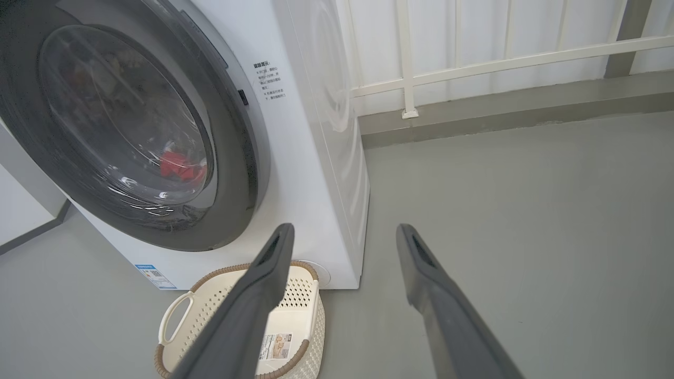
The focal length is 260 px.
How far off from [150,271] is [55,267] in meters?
0.799

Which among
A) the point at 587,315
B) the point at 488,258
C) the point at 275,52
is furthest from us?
the point at 488,258

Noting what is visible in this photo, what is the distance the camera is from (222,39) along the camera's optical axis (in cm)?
31.4

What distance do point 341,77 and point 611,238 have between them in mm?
683

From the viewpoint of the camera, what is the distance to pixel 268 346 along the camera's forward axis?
52.0cm

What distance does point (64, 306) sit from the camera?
82.0 centimetres

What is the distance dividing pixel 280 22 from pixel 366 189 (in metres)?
0.551

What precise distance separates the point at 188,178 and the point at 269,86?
11.93 inches

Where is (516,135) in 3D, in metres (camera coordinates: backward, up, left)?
(-0.939, 0.205, -0.676)

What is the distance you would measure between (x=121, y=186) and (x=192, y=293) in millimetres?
253

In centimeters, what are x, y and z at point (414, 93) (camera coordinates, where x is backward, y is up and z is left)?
(-110.2, 41.6, -34.3)

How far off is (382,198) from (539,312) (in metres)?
0.488

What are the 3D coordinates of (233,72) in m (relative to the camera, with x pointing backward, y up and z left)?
(-0.331, 0.152, 0.131)

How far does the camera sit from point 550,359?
39.7 cm

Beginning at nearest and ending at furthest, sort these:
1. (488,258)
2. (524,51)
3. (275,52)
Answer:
(275,52) → (488,258) → (524,51)

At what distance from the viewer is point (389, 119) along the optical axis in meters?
1.129

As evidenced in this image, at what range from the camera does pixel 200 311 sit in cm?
53.1

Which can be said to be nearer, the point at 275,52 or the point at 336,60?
the point at 275,52

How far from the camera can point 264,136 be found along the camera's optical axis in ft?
1.236

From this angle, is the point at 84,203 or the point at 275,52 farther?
the point at 84,203

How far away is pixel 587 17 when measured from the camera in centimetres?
78.1

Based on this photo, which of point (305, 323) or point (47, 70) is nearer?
point (47, 70)

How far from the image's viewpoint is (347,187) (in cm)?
54.2
